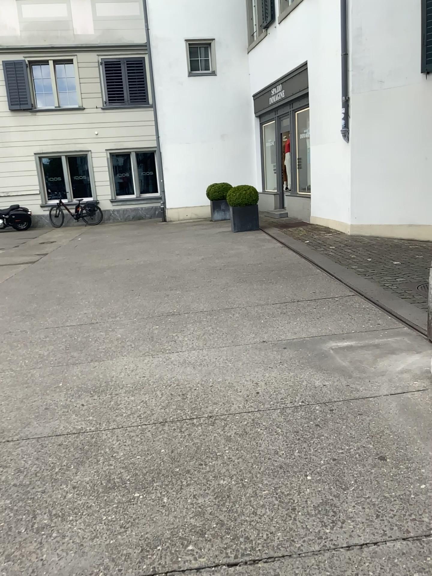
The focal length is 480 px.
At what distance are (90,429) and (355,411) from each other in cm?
152

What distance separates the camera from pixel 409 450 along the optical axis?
231 centimetres

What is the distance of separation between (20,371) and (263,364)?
1906 millimetres

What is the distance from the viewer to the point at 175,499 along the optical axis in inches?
83.3

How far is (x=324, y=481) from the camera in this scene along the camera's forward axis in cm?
214

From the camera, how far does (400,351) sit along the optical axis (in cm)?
349

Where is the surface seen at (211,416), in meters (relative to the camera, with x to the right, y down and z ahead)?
(-0.02, 0.79, 2.82)

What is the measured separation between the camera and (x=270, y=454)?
238 centimetres

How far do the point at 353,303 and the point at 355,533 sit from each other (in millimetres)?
3070

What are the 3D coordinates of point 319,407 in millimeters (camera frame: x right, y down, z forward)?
(611, 734, 2801)

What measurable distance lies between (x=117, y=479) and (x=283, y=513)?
0.82 meters

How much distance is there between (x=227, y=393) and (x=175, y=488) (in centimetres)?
97

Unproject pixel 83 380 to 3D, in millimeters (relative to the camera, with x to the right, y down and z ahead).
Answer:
(-961, 719, 3496)

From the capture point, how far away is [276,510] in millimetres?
1988

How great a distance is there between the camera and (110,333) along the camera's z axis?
454 cm

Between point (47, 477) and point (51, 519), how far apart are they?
337 millimetres

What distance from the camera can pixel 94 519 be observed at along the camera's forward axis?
204 cm

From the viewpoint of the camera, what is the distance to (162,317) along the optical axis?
4910 mm
